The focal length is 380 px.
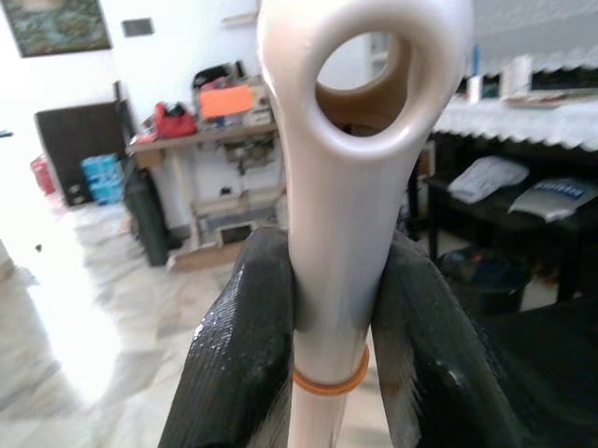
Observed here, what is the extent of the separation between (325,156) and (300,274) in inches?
1.11

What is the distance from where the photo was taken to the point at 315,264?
7.4 cm

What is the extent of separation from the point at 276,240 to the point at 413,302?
3.2 cm

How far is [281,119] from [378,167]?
0.059ft

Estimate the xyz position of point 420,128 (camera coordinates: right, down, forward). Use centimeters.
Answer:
(1.9, -1.5, 6.1)

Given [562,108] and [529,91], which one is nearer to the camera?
[562,108]

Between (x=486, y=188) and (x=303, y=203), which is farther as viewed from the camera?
(x=486, y=188)

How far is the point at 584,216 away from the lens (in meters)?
1.002

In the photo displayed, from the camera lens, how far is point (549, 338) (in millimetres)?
898

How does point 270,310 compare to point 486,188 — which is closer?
point 270,310

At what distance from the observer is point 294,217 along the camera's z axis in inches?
2.87

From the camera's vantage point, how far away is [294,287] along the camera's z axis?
0.080m

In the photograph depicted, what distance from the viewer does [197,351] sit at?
61 millimetres

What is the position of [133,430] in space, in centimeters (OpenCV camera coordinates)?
(-48.0, 59.3, 107.3)

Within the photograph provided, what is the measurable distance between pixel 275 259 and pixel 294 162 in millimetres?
23

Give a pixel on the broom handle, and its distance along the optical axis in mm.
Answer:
[341, 214], 66 mm

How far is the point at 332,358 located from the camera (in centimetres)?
9.4

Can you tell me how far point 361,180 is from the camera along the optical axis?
6.2 cm
